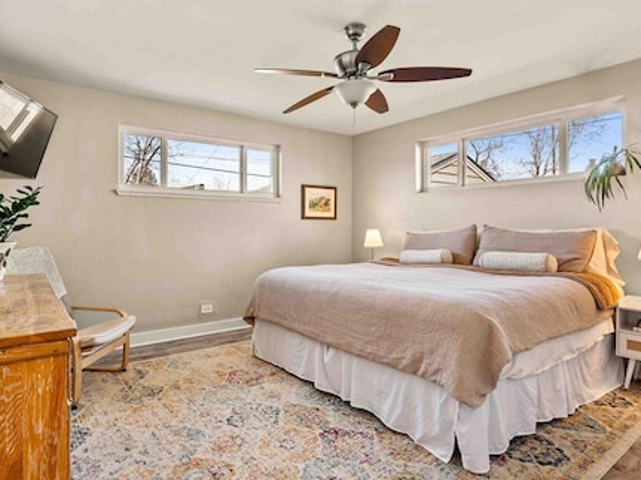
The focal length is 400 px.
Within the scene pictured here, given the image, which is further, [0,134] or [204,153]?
[204,153]

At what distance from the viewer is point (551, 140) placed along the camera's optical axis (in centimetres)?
399

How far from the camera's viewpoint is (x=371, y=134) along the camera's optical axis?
537cm

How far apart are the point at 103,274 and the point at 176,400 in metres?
1.64

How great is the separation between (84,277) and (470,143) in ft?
13.7

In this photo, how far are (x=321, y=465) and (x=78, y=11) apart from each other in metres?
2.88

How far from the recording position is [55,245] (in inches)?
128

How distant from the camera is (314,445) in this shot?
7.01ft

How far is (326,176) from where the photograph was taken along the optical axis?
534 centimetres

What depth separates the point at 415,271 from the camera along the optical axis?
11.6ft

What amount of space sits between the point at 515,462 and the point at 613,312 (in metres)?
1.68

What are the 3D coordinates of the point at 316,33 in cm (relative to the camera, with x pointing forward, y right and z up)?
(264, -5, 138)

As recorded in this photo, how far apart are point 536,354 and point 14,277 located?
267cm

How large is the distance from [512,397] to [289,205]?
129 inches

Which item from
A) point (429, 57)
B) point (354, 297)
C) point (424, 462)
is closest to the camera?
point (424, 462)

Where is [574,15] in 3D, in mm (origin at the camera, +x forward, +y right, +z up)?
(2656, 1540, 1388)

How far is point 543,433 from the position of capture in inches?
95.2

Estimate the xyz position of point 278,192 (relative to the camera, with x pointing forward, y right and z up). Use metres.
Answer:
(4.85, -0.54, 0.59)

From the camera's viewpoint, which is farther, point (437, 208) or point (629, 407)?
point (437, 208)

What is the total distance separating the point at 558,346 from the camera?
8.44 ft

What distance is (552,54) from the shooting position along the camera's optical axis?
10.5ft

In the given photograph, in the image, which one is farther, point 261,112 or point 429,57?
point 261,112

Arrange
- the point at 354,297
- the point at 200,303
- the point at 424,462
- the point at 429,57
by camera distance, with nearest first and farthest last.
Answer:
the point at 424,462, the point at 354,297, the point at 429,57, the point at 200,303
